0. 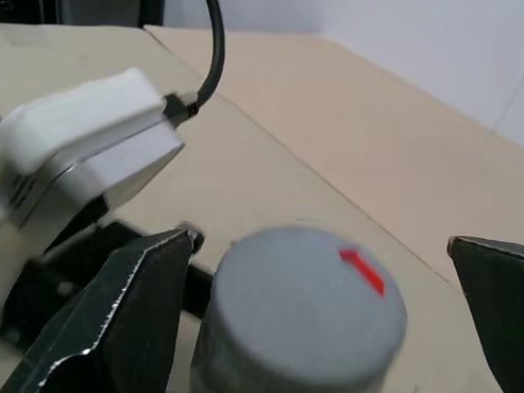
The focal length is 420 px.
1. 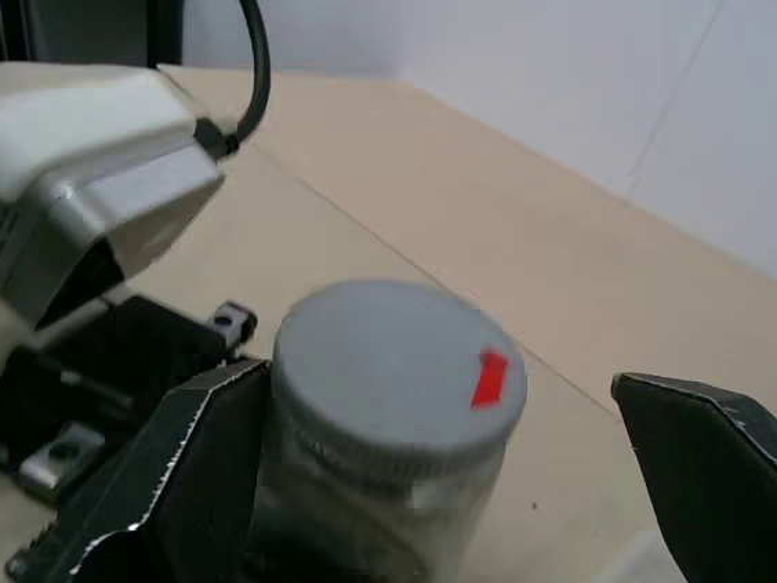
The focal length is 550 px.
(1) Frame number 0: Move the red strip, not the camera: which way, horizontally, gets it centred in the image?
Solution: left
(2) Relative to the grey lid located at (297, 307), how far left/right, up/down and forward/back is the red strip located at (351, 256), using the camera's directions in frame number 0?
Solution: right: 1.6cm, up: 1.1cm, forward: 1.7cm
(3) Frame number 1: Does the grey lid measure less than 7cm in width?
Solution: yes
